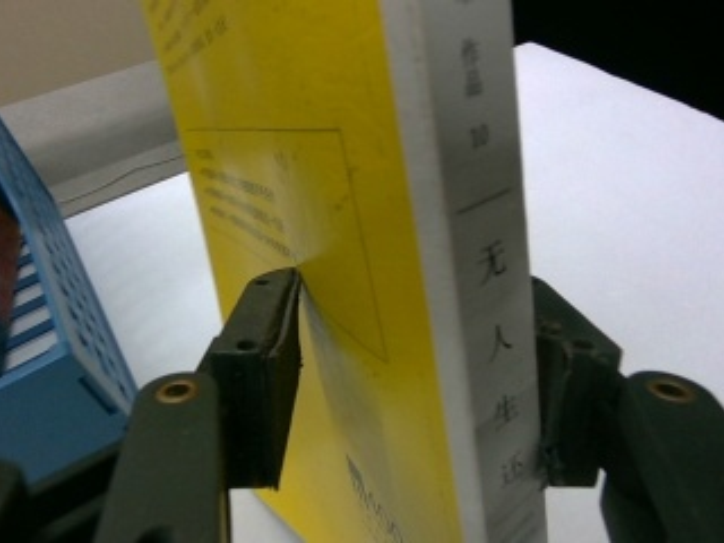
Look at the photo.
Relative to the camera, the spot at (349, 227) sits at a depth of 75 millimetres.
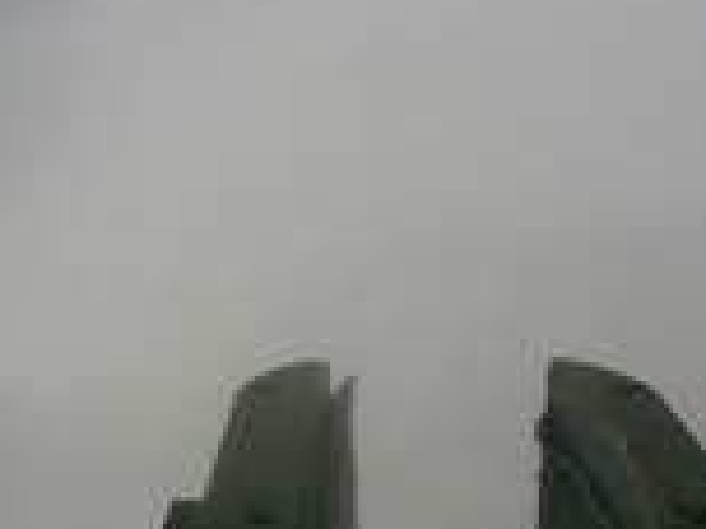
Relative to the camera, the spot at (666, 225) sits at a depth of 209 millimetres.
